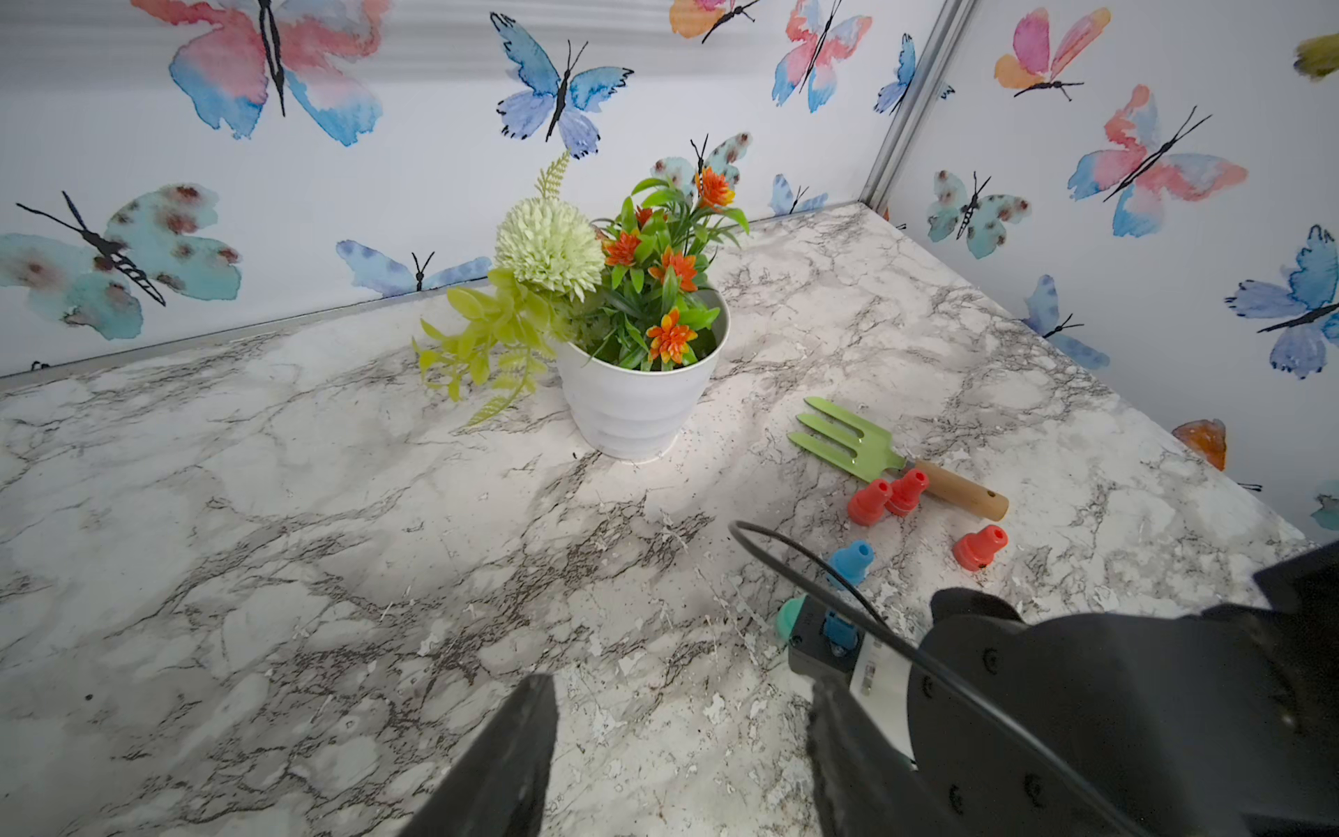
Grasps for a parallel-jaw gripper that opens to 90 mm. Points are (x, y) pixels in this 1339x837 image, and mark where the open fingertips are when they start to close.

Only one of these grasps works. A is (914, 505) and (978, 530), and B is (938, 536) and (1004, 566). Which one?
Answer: B

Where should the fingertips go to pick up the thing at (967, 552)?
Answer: [[950, 529], [993, 580]]

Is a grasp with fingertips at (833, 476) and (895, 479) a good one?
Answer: No

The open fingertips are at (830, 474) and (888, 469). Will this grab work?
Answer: No

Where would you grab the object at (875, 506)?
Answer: [[842, 490], [886, 531]]

